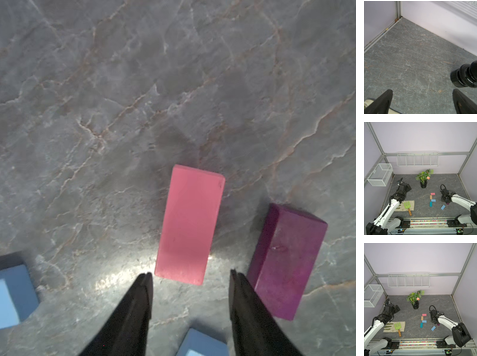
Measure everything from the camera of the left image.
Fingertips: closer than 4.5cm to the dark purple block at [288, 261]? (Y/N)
N

